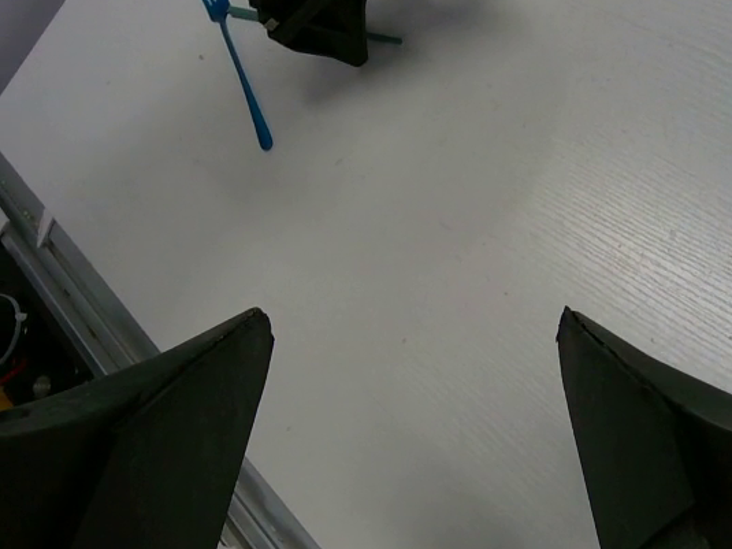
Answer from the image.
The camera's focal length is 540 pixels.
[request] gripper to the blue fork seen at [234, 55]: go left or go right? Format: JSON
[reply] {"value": "left"}
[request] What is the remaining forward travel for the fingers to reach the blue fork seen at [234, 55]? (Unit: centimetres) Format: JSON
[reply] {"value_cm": 35.1}
